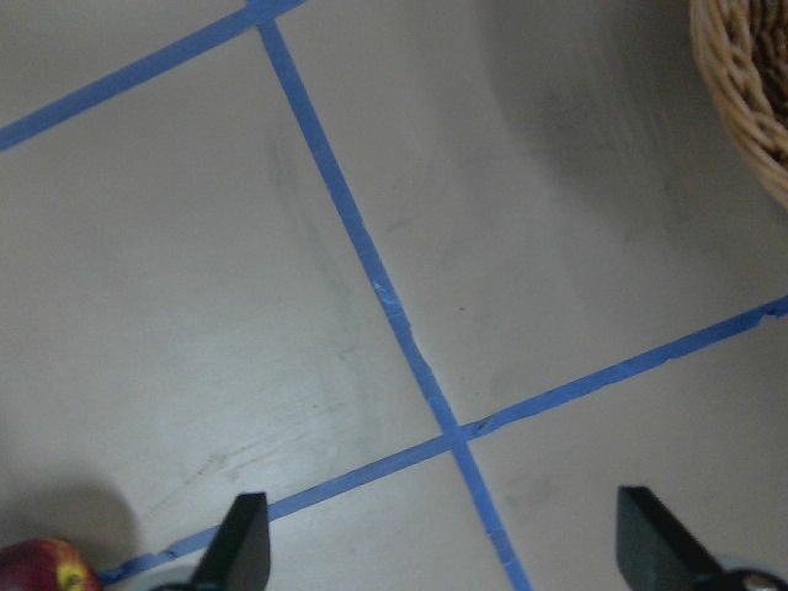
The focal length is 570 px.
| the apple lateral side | left |
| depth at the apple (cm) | 29.8 |
